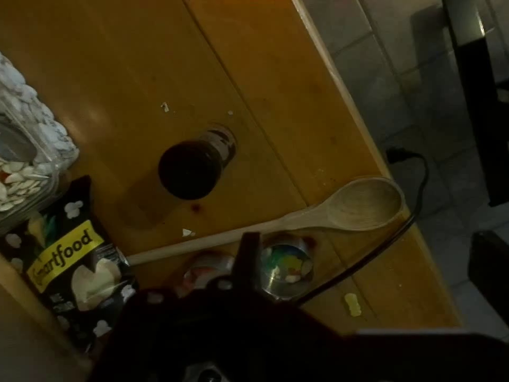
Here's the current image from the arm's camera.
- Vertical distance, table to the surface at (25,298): 33 mm
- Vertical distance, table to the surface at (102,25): 0 mm
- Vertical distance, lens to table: 363 mm
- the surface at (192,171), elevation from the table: 100 mm
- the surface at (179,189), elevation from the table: 101 mm
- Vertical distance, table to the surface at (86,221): 28 mm
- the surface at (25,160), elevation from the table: 38 mm
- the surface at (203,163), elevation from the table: 100 mm
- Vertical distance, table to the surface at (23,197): 37 mm
